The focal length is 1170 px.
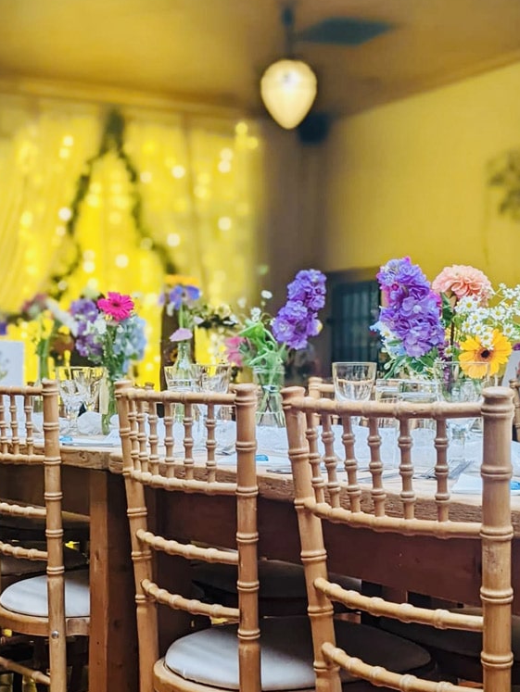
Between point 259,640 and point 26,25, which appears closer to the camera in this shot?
point 259,640

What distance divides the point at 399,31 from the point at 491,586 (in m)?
3.75

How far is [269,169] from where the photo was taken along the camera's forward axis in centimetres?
501

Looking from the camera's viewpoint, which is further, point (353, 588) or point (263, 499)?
point (353, 588)

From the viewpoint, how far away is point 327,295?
16.1 ft

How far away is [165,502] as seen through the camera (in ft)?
6.76

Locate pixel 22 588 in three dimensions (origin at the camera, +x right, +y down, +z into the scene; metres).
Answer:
(-0.50, 0.51, 2.44)

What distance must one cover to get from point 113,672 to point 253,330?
0.75 metres

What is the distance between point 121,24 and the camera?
4.66 metres

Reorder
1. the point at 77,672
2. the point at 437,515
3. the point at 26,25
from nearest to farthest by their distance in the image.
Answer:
the point at 437,515 < the point at 77,672 < the point at 26,25

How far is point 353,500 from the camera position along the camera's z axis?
146cm

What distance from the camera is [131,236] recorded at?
4.73 metres

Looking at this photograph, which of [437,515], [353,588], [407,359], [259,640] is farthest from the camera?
[353,588]

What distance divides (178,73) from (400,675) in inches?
151

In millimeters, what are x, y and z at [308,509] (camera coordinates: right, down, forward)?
(63, 215, 1523)

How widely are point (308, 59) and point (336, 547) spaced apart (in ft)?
11.8

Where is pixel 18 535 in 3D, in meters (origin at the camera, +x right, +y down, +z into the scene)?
(-0.73, 0.57, 3.47)

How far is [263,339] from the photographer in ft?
8.04

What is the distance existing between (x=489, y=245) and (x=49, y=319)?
66.0 inches

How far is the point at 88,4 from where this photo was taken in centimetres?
458

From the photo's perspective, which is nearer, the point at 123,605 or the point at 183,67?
the point at 123,605

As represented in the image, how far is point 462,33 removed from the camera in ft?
14.9

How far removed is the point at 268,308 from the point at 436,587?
359 cm
